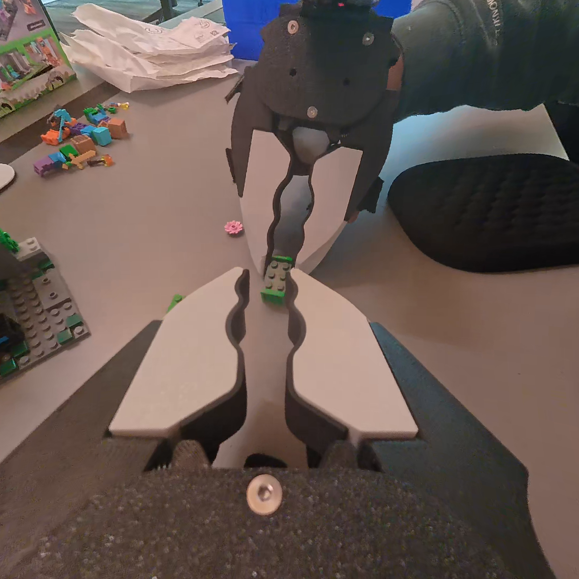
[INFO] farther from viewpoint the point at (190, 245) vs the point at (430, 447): The point at (190, 245)
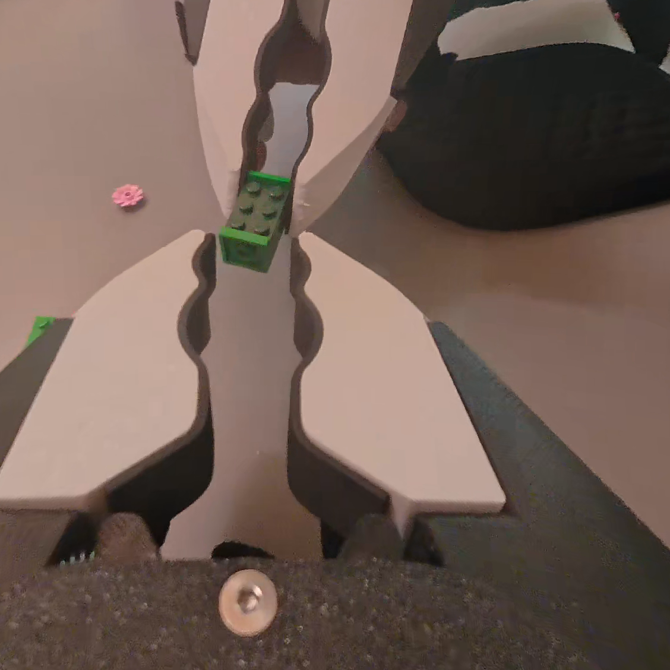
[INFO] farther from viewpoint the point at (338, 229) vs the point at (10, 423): The point at (338, 229)
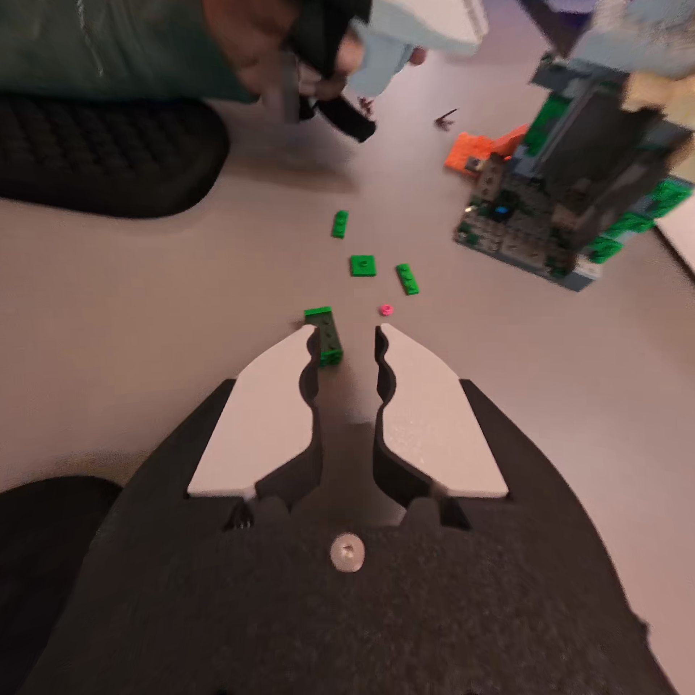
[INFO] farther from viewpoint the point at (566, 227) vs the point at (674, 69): The point at (566, 227)
